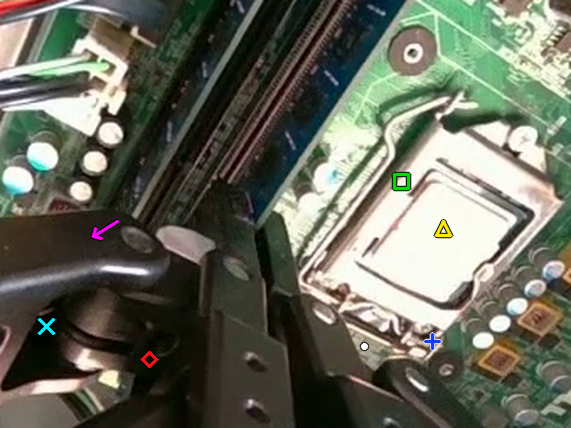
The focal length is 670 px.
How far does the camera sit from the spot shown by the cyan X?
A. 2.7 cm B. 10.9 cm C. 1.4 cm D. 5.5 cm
B
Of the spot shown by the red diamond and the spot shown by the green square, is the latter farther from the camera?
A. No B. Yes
B
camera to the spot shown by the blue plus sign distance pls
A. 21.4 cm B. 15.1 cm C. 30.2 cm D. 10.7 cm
A
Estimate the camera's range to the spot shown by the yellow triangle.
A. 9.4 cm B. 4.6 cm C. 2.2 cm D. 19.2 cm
D
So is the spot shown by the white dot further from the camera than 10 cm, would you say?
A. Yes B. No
A
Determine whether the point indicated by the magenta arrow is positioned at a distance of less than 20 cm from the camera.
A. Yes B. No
A
